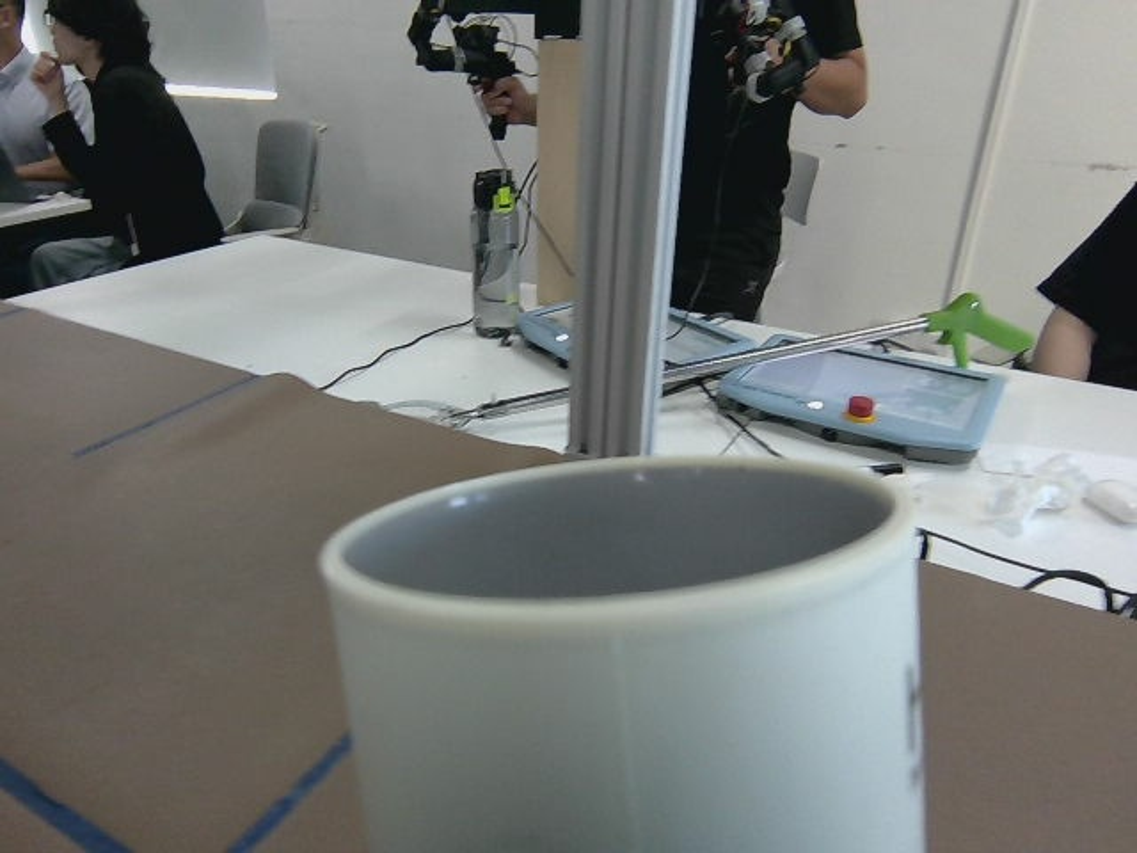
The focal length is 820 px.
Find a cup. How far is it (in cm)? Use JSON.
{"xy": [658, 656], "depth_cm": 10.8}
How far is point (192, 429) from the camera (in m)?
0.72
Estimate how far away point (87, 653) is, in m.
0.47
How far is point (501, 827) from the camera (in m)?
0.11
